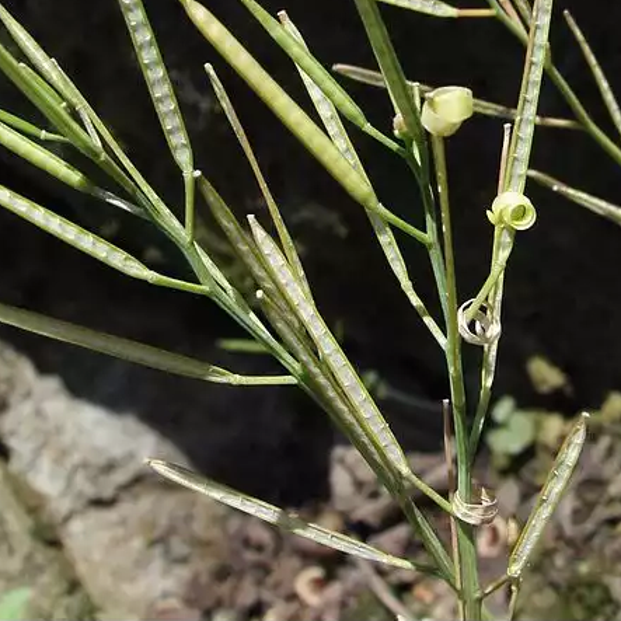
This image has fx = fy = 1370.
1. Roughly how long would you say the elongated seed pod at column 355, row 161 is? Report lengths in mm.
I'd put the elongated seed pod at column 355, row 161 at 29 mm.
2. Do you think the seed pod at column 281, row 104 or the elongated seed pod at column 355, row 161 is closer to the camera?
It looks like the seed pod is nearer.
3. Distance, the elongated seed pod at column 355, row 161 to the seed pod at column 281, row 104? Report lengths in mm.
Approximately 22 mm.
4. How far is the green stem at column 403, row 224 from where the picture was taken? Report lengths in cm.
About 9.1 cm.
